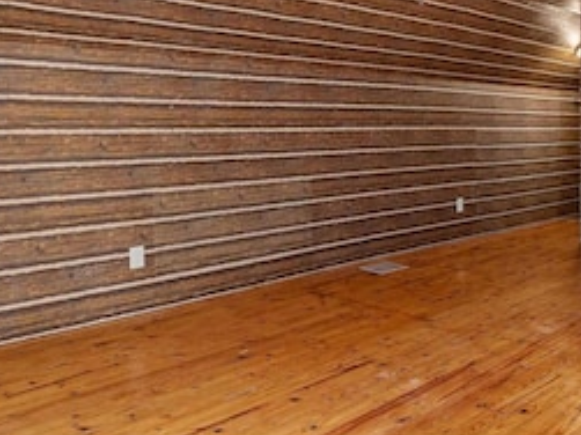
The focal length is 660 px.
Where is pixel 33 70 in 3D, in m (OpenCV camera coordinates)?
(-1.30, -0.79, 3.68)

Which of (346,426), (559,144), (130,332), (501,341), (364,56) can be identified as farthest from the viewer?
(559,144)

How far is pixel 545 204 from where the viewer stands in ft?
22.4

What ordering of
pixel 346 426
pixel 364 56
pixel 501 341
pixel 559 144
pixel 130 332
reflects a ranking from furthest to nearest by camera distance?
1. pixel 559 144
2. pixel 364 56
3. pixel 130 332
4. pixel 501 341
5. pixel 346 426

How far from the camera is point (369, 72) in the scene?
204 inches

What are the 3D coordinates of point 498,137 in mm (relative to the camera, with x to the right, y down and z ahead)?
(2094, -799, 6313)

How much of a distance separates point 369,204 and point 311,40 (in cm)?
153

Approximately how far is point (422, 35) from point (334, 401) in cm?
302

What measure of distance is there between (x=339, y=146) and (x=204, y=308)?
64.7 inches

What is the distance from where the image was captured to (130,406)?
2.84m

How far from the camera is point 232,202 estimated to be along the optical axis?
4.53 meters

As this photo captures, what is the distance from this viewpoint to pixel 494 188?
6.31m

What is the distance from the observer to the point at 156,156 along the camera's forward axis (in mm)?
4172

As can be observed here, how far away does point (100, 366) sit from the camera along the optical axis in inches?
131

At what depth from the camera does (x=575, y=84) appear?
22.5 ft

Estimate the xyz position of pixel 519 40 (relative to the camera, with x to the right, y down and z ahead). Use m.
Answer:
(1.99, -1.54, 5.36)

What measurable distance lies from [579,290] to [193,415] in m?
2.59

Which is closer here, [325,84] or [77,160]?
[77,160]

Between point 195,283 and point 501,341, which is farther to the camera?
point 195,283

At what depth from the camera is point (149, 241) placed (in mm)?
4193

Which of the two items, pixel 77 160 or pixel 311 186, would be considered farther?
pixel 311 186

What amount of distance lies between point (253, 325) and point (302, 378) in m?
0.87

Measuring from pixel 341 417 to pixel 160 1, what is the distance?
2267 millimetres
